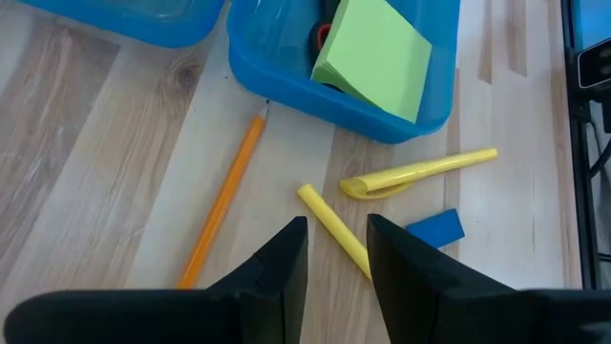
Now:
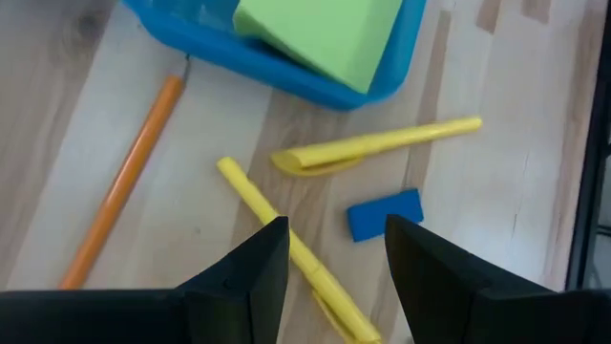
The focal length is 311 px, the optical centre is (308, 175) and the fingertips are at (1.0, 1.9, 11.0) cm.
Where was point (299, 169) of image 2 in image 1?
[364, 193]
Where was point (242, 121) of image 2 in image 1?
[312, 155]
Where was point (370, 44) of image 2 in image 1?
[411, 90]
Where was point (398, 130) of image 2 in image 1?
[435, 159]
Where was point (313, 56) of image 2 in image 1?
[374, 99]
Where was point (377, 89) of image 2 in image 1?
[422, 124]
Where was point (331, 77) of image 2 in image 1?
[387, 116]
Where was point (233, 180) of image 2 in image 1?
[311, 203]
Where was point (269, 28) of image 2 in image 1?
[343, 76]
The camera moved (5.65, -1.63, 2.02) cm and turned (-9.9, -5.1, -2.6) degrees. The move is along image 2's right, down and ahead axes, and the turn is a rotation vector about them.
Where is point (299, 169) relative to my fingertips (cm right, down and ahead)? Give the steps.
Same point in image 1: (364, 193)
Lens distortion: small
With the camera's turn undone = (364, 193) rotated by (9.9, 5.1, 2.6) degrees = (394, 142)
Parallax in x = 394 − 299 = 95 px
Pixels from centre = 394 − 308 = 86 px
Depth = (focal length × move right − pixels from centre × move ahead) ÷ parallax = (311 × 5.65 − 86 × 2.02) ÷ 95 = (1757.15 − 173.72) ÷ 95 = 1583.43 ÷ 95 = 16.7 cm
Right of the camera = (x − centre x) × depth ÷ focal length = (299 − 308) × 16.7 ÷ 311 = -0.5 cm
Down from the camera = (y − centre y) × depth ÷ focal length = (169 − 175) × 16.7 ÷ 311 = -0.3 cm
From the fingertips = (right, down, depth) − fingertips = (-0.5, -0.3, 16.7) − (1.0, 1.9, 11.0) = (-1.5, -2.2, 5.7) cm
Between the fingers? no
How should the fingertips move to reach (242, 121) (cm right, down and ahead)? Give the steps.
Same point in image 1: (312, 155)
Lens distortion: small
With the camera's turn undone = (312, 155) rotated by (9.9, 5.1, 2.6) degrees = (343, 100)
Parallax in x = 343 − 242 = 101 px
Pixels from centre = 343 − 308 = 35 px
Depth = (focal length × move right − pixels from centre × move ahead) ÷ parallax = (311 × 5.65 − 35 × 2.02) ÷ 101 = (1757.15 − 70.7) ÷ 101 = 1686.45 ÷ 101 = 16.7 cm
Right of the camera = (x − centre x) × depth ÷ focal length = (242 − 308) × 16.7 ÷ 311 = -3.5 cm
Down from the camera = (y − centre y) × depth ÷ focal length = (121 − 175) × 16.7 ÷ 311 = -2.9 cm
From the fingertips = (right, down, depth) − fingertips = (-3.5, -2.9, 16.7) − (1.0, 1.9, 11.0) = (-4.5, -4.8, 5.7) cm
Between the fingers? no
